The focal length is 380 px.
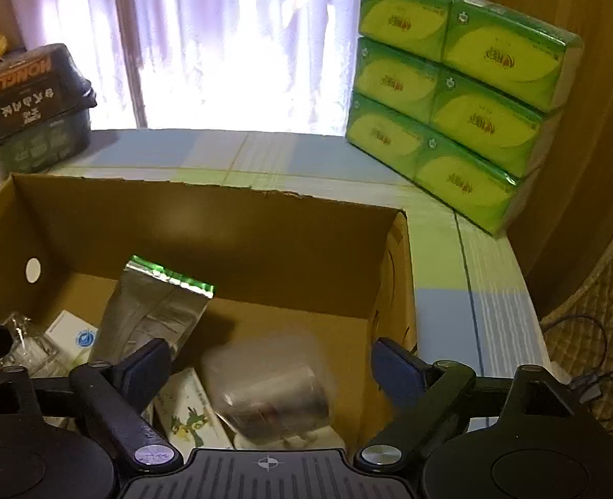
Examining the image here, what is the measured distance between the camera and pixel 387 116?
47.1 cm

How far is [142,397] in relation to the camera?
0.096 meters

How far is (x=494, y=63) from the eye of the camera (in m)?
0.327

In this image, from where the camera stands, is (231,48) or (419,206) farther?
(231,48)

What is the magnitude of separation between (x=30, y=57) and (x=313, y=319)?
0.501 meters

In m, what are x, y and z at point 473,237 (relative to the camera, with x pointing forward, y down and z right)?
(0.427, -0.014, 0.198)

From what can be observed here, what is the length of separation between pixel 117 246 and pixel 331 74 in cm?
116.1

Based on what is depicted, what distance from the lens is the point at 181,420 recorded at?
0.237m

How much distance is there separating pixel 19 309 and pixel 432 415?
1.179 ft

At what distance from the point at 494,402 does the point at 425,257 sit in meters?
0.329

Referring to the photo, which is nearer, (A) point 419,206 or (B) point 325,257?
(B) point 325,257

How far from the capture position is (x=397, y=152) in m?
0.484

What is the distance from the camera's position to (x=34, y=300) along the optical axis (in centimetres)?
30.3

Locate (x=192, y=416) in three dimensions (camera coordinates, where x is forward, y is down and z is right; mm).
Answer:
(241, 116, -77)

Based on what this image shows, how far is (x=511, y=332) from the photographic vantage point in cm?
33.6

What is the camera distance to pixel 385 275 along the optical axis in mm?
265

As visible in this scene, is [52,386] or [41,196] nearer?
[52,386]

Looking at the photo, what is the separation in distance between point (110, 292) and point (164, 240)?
9.1cm

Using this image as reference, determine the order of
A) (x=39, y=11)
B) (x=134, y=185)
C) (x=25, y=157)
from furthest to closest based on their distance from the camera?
(x=39, y=11), (x=25, y=157), (x=134, y=185)

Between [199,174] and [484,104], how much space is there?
35.2cm

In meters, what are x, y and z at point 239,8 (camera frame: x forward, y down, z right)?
(1.084, -0.800, -0.203)

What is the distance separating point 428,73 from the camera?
0.396m

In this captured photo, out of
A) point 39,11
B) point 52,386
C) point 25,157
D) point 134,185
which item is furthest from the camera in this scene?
point 39,11
